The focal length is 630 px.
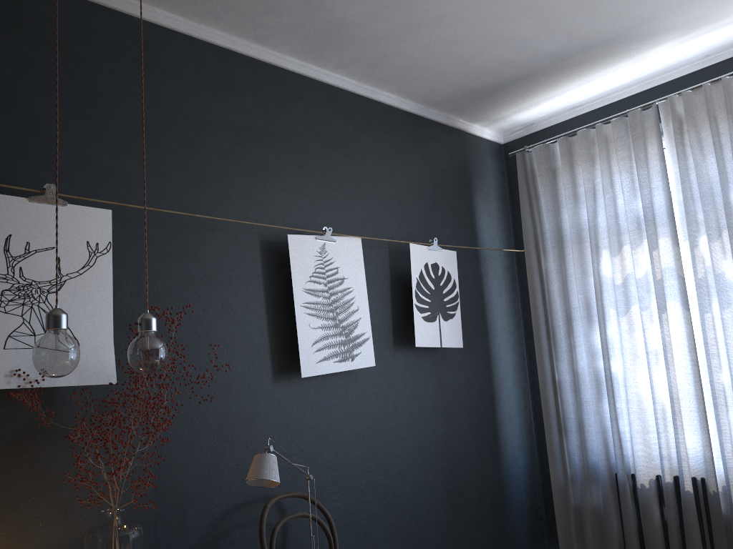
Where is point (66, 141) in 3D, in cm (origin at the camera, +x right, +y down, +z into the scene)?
(-113, -54, 239)

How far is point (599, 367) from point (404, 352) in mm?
1194

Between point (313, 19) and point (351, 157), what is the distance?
77 centimetres

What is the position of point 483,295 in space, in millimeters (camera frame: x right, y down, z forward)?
(745, 70, 4040)

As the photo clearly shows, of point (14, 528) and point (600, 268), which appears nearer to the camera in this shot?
point (14, 528)

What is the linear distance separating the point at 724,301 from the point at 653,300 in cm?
40

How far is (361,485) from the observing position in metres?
3.10

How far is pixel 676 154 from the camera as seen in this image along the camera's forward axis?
3.40m

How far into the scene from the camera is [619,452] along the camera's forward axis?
11.7ft

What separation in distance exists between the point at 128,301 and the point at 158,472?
665 mm

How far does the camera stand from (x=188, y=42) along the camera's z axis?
2830 mm

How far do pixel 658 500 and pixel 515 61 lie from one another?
250 cm

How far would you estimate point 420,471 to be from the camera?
3.40 m

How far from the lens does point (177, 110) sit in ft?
8.97

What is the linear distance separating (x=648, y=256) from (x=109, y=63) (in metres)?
2.91

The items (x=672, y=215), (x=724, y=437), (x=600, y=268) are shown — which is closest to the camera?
(x=724, y=437)

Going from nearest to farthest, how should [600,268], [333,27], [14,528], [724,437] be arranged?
[14,528] → [333,27] → [724,437] → [600,268]

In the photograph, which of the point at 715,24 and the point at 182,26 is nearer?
the point at 182,26

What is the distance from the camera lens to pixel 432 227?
380 cm

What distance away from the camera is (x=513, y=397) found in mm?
4087

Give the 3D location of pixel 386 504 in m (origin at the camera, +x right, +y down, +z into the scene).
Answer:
(0.10, 1.11, 3.19)

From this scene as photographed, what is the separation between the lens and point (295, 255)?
2932 millimetres

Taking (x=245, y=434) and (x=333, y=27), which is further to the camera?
(x=333, y=27)
